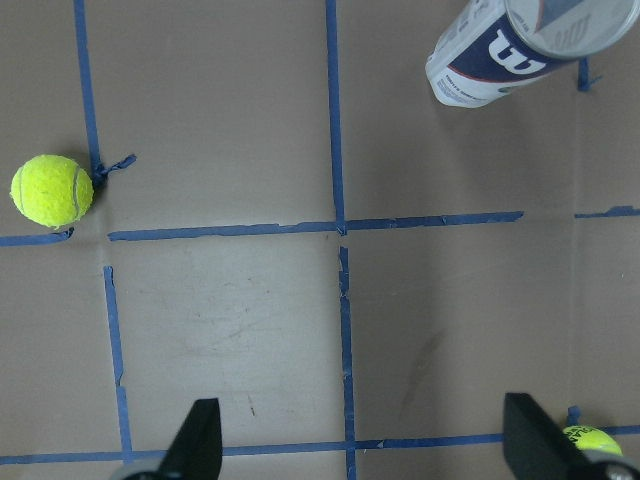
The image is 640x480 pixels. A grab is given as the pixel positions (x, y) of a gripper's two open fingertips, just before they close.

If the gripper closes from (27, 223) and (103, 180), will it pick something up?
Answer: Yes

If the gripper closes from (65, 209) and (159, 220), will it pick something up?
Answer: No

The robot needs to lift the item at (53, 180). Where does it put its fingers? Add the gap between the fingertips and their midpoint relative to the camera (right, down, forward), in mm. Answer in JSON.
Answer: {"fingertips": [[51, 143], [63, 236]], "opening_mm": 86, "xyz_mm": [-250, -46, 433]}

